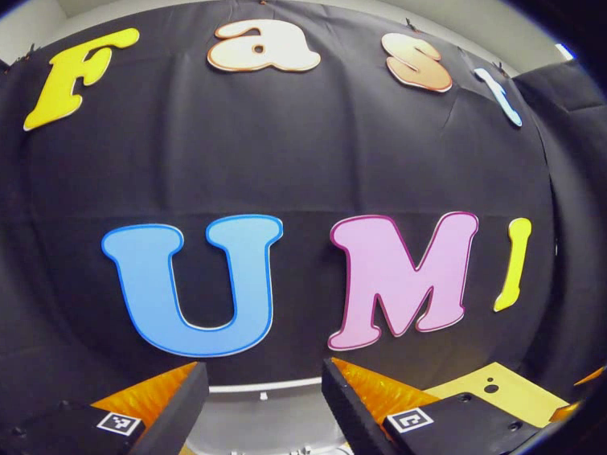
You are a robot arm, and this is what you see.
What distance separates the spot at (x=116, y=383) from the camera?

Roughly 393 millimeters.

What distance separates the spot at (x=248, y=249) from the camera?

Roughly 420 millimeters.

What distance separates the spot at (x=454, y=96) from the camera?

Roughly 514 millimeters.

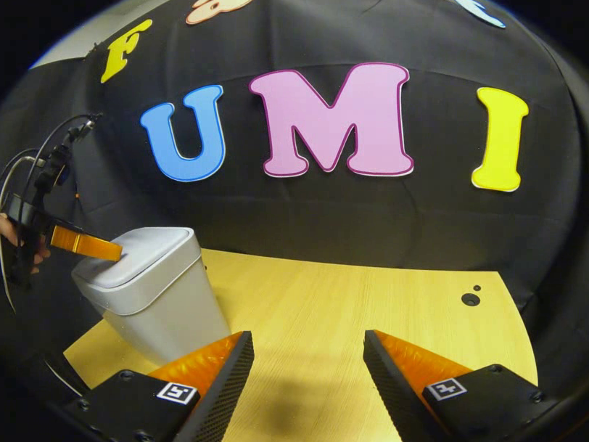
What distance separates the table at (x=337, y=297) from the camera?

Roughly 607 millimeters.

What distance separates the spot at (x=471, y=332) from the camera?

Roughly 389 millimeters.

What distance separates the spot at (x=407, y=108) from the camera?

Roughly 434 millimeters.

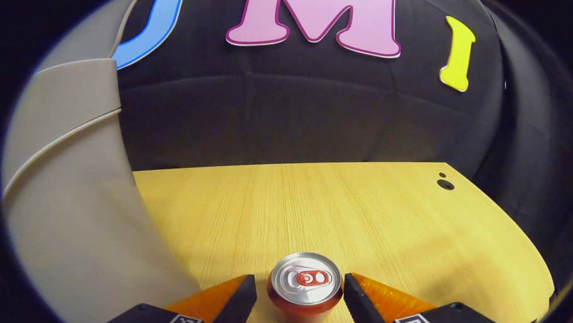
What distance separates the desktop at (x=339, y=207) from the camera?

Roughly 371 millimeters.

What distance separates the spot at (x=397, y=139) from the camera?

Roughly 494 millimeters.

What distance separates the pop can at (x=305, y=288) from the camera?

Roughly 117 millimeters.

